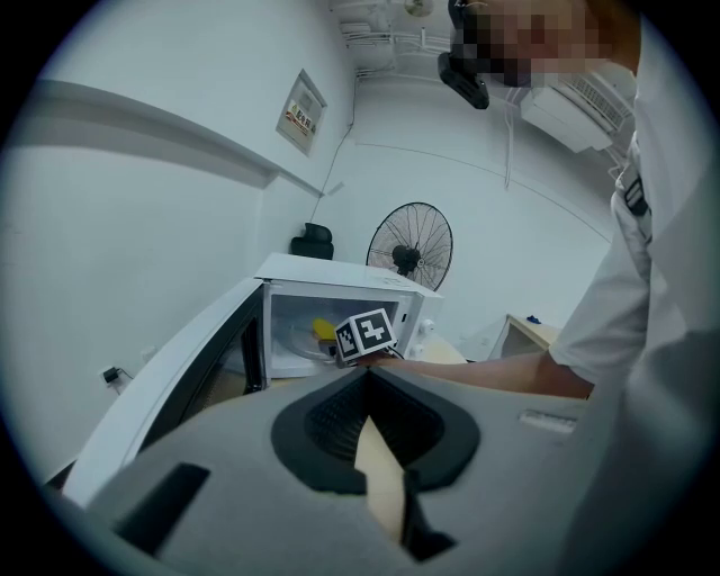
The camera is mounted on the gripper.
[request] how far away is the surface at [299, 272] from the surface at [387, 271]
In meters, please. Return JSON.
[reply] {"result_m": 0.369}
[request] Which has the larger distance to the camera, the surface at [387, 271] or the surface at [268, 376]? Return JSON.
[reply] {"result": "surface at [387, 271]"}
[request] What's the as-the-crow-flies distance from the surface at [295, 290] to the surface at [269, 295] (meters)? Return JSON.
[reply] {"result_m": 0.047}
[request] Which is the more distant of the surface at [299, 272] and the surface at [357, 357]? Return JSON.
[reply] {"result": "surface at [299, 272]"}
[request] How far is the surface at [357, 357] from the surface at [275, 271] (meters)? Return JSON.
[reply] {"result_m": 0.225}
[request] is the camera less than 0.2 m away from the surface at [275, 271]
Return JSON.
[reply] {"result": false}
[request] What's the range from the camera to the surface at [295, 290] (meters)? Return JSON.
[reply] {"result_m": 0.299}
